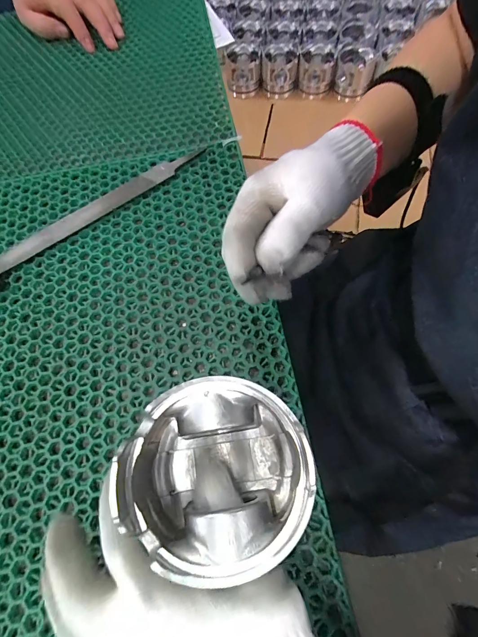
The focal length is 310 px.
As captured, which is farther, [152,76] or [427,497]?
[152,76]

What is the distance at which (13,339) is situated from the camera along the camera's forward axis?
10.62 inches

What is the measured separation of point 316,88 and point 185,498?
995 millimetres

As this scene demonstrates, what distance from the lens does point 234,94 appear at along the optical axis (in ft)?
2.84

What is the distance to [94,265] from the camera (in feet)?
0.96

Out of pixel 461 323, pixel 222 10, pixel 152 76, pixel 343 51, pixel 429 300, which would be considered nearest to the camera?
pixel 461 323

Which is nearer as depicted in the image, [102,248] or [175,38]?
[102,248]

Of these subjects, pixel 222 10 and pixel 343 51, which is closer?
pixel 343 51

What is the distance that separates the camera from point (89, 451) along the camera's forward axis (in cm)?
23.4

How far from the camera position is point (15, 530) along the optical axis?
0.717 feet

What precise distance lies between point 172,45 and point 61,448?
501 mm

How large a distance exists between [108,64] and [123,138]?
0.15 metres

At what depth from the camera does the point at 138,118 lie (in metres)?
0.38

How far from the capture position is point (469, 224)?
0.19m

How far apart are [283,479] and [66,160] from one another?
1.256 feet

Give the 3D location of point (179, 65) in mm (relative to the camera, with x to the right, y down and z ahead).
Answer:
(-78, -328, 409)

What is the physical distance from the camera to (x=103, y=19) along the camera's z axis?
0.40 metres

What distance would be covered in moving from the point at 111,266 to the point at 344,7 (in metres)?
1.04

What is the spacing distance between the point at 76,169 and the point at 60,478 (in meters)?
0.30

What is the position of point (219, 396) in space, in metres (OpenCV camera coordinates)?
(-0.011, 0.043, 0.171)

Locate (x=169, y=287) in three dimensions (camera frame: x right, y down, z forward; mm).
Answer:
(-62, -28, 282)

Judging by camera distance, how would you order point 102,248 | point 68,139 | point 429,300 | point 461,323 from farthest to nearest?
1. point 68,139
2. point 102,248
3. point 429,300
4. point 461,323

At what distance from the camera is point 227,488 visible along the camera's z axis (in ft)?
0.60
